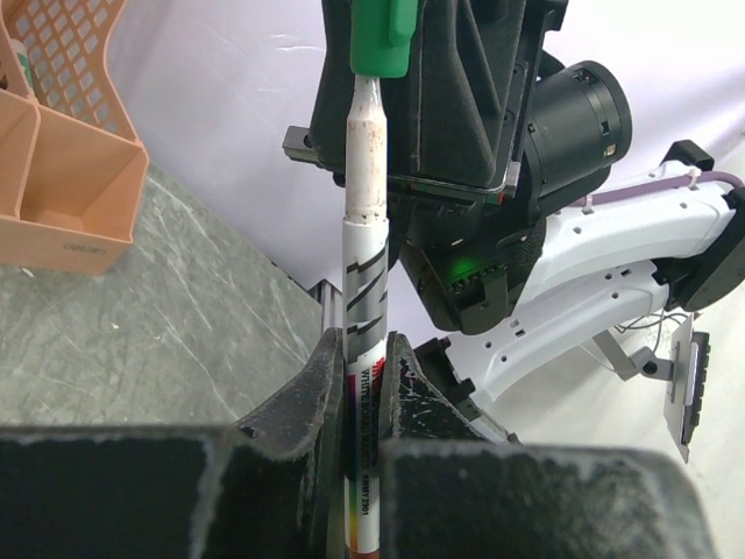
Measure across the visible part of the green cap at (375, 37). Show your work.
Physical size ≈ 1.1 cm
Edges: (352, 37), (411, 39)
Size in pixels = √((411 - 352)² + (39 - 37)²) = 59 px
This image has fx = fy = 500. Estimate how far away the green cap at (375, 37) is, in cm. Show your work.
Distance from the camera = focal length × physical size / size in pixels = 500 × 1.1 / 59 = 9.3 cm
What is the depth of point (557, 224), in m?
0.327
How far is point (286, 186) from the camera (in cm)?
66.0
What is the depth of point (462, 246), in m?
0.277
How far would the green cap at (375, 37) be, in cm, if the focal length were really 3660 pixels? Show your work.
Distance from the camera = focal length × physical size / size in pixels = 3660 × 1.1 / 59 = 68.2 cm
